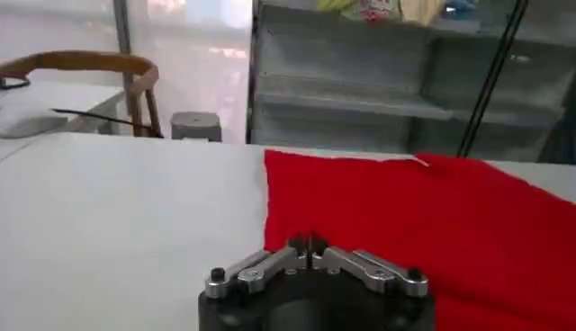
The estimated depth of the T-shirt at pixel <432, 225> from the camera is 0.395 m.
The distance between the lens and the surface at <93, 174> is 0.413 m.
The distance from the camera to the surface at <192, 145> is 0.541 m.
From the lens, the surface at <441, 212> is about 0.426 m away.
